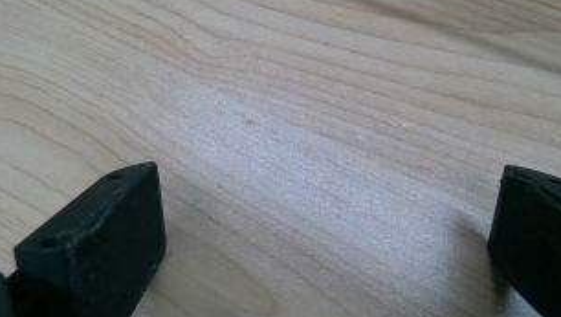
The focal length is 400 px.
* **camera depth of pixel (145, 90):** 12 cm
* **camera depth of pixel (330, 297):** 9 cm
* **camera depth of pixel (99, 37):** 14 cm
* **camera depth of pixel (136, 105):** 12 cm
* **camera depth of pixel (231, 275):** 10 cm
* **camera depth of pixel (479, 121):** 12 cm
